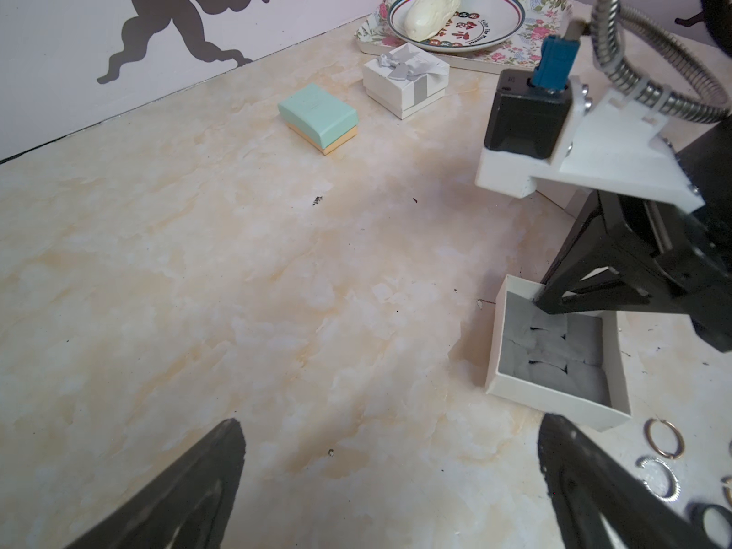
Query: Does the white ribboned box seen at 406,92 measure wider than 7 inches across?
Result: no
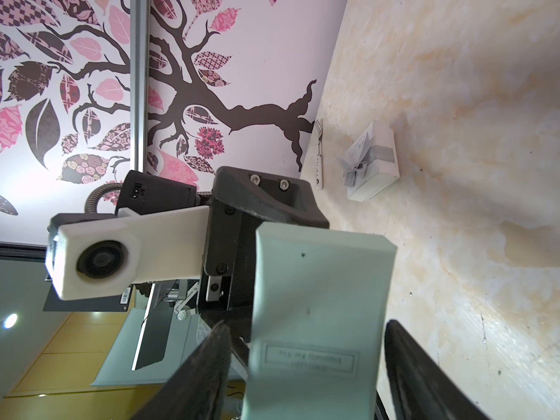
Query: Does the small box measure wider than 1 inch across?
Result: yes
